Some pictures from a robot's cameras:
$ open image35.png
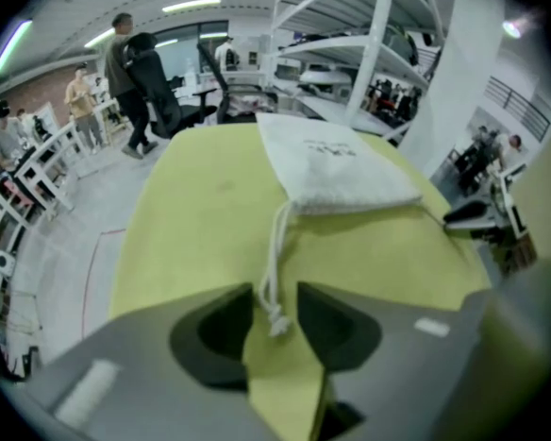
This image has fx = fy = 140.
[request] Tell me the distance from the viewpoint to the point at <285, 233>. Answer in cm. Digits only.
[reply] 14.1
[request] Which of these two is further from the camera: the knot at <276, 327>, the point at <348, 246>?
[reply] point at <348, 246>
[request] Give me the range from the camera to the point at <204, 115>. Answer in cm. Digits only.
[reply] 95.0
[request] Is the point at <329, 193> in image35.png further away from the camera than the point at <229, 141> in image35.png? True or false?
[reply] false
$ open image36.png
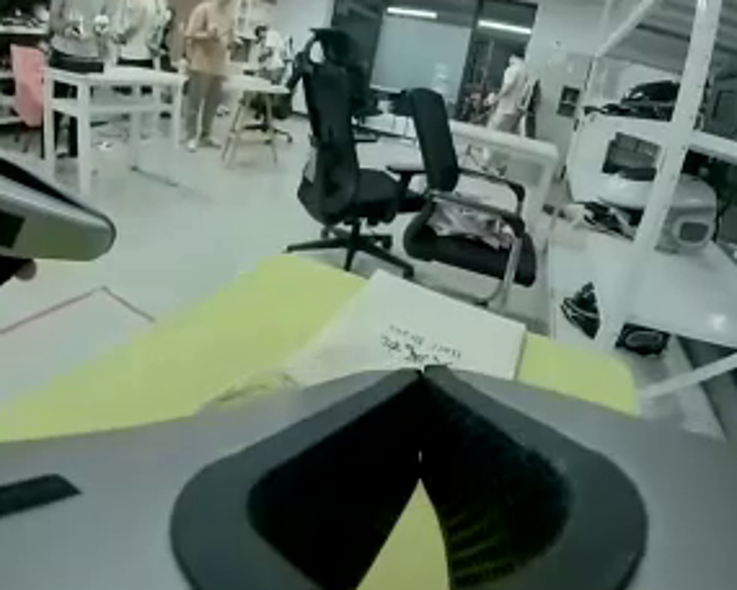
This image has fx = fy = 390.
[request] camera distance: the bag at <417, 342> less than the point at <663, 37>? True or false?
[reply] true
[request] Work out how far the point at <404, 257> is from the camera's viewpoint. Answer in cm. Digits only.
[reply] 223.8
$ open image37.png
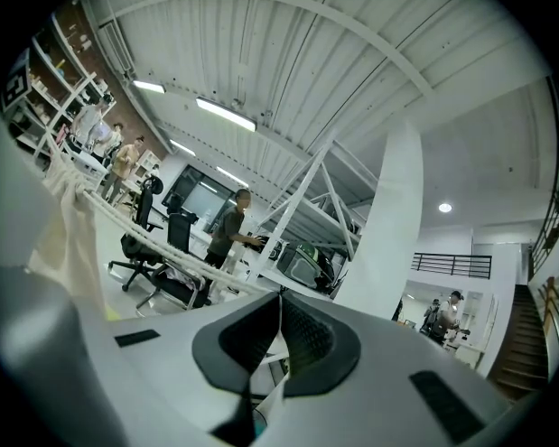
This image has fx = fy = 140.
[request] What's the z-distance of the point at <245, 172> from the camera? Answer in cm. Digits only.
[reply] 409.7
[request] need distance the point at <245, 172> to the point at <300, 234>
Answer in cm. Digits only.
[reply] 337.9
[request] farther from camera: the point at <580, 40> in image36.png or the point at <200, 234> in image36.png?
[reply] point at <580, 40> in image36.png
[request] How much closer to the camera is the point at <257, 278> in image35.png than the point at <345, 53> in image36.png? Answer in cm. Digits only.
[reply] 122.3
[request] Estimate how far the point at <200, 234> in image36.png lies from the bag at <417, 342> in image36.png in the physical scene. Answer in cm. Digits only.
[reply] 195.8
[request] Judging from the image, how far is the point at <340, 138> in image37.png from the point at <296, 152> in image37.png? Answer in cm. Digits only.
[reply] 78.9
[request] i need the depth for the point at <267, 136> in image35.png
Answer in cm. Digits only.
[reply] 23.5
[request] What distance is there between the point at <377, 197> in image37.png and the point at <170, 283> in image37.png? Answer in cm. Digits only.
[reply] 168.8
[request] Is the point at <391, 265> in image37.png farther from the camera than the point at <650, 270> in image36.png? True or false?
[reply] false
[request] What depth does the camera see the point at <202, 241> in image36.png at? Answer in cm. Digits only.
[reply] 209.9
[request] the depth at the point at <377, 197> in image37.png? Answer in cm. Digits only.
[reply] 74.4
